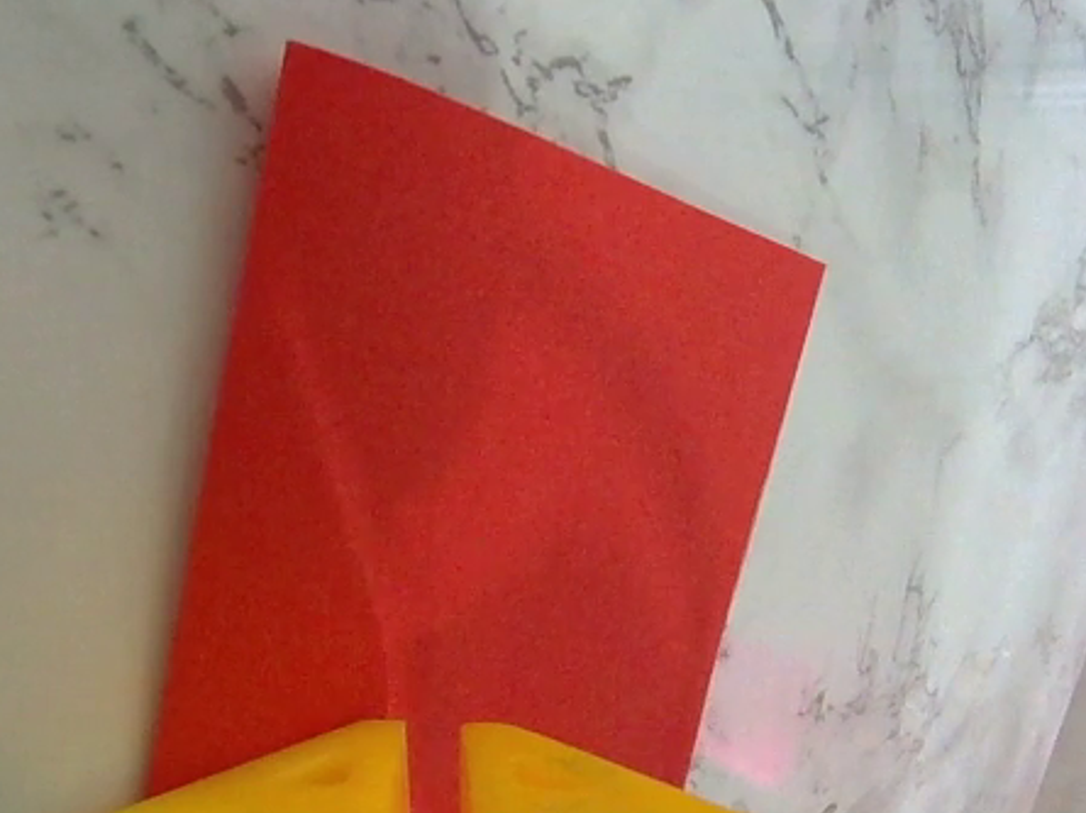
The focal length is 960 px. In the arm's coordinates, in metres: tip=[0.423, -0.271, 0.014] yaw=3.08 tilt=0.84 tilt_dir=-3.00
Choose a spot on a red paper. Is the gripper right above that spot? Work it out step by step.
Red paper: at (511, 367)
Spot straight below the gripper: (416, 762)
Offset right in the picture ≈ 0.013 m
Offset up in the picture ≈ 0.039 m
Picture right, in the arm's axes = (cos(yaw), sin(yaw)) = (cos(3.08), sin(3.08)) = (-0.998, 0.062)
Picture up, in the arm's axes = (-sin(yaw), cos(yaw)) = (-0.062, -0.998)
Move = offset right × picture right + offset up × picture up = 0.013 × (-0.998, 0.062) + 0.039 × (-0.062, -0.998) = (-0.015, -0.038) m
Target = tip + move = (0.423, -0.271) + (-0.015, -0.038) = (0.408, -0.309) m
Length of the move = √((-0.015)² + (-0.038)²) = 0.041 m
Lined up (within 0.02 m)? 0.041 ≥ 0.02, so no
